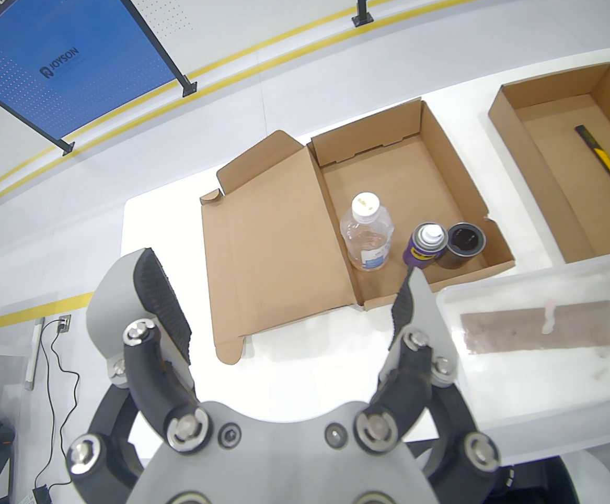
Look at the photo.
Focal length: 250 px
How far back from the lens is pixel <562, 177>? The depth is 16.3 inches.
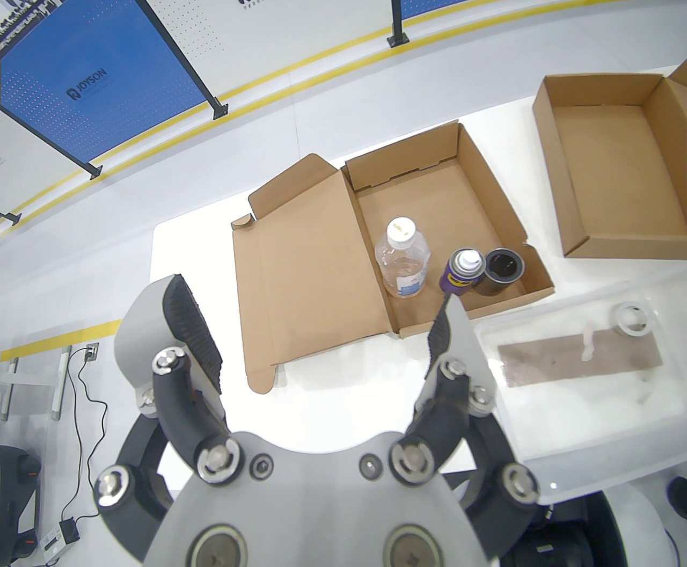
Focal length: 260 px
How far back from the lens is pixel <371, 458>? The depth is 2.4 inches.
